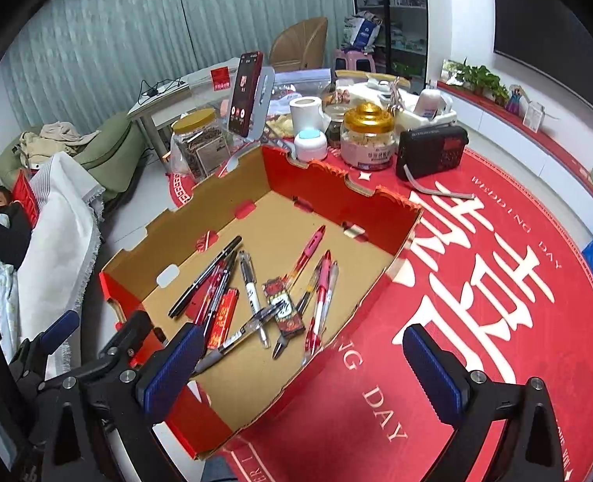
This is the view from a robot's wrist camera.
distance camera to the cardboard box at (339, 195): 11.3 inches.
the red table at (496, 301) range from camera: 8.7 inches.
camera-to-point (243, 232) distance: 13.6 inches.
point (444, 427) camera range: 5.8 inches.
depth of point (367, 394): 7.5 inches.
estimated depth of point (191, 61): 57.8 inches.
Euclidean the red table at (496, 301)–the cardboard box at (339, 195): 9.7 inches.
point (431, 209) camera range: 13.0 inches.
